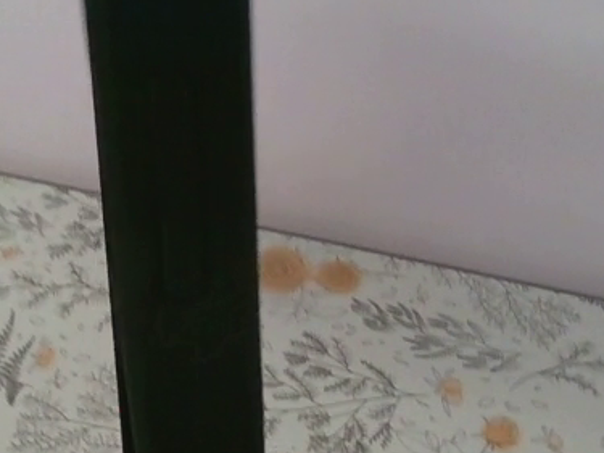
Compared with the spot at pixel column 512, row 28, is the spot at pixel column 543, row 213 farther from the camera?
=> yes
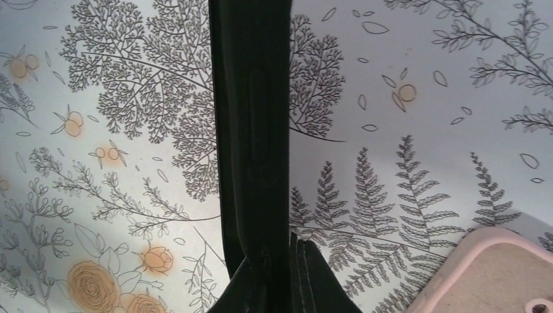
Compared with the spot at pixel column 381, row 38, is the spot at pixel column 115, row 44 farther from the camera?
=> yes
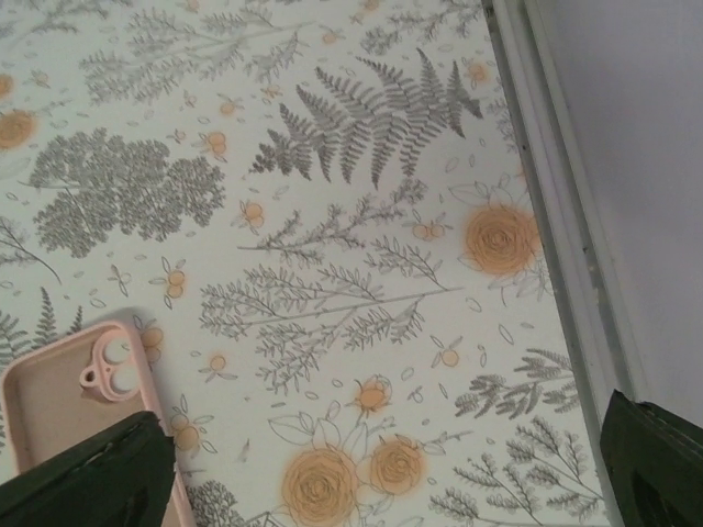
Compared with the spot at pixel column 67, row 282, is the spot at pixel column 680, row 188 farther from the camera?
=> no
